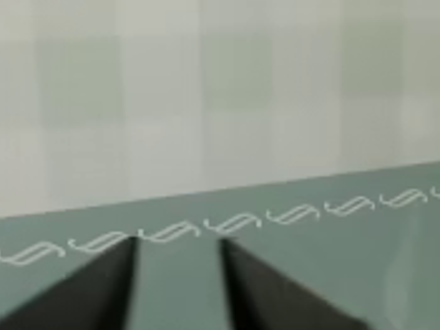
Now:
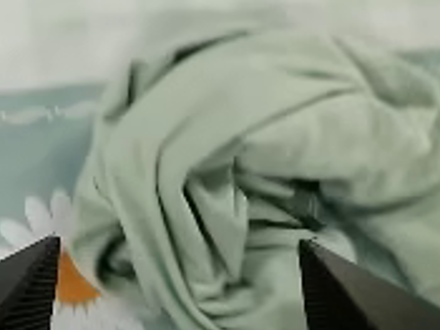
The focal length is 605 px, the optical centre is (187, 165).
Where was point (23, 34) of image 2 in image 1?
[34, 132]
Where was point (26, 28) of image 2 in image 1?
[38, 124]
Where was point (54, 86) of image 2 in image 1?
[71, 208]
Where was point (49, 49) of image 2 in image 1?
[68, 154]
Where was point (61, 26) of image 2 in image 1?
[88, 119]
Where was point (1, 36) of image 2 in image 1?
[1, 136]
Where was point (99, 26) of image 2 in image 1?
[142, 119]
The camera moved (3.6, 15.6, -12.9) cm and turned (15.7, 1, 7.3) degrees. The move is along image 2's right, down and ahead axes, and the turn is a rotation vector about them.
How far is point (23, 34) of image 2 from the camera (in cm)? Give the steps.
Same point in image 1: (34, 132)
Lens distortion: small
Corrected for the turn = (34, 132) rotated by (-15.7, -1, -7.3) degrees = (26, 321)
Parallax in y = 321 - 34 = 287 px
Pixels from centre = 321 - 165 = 156 px
Depth = (focal length * move down - pixels from centre * move ahead) / parallax = (605 * 15.6 - 156 * (-12.9)) / 287 = (9438 - (-2012.4)) / 287 = 11450.4 / 287 = 39.9 cm
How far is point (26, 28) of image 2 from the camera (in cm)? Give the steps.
Same point in image 1: (38, 124)
Lens distortion: small
Corrected for the turn = (38, 124) rotated by (-15.7, -1, -7.3) degrees = (30, 312)
Parallax in y = 312 - 28 = 284 px
Pixels from centre = 312 - 165 = 147 px
Depth = (focal length * move down - pixels from centre * move ahead) / parallax = (605 * 15.6 - 147 * (-12.9)) / 284 = (9438 - (-1896.3)) / 284 = 11334.3 / 284 = 39.9 cm
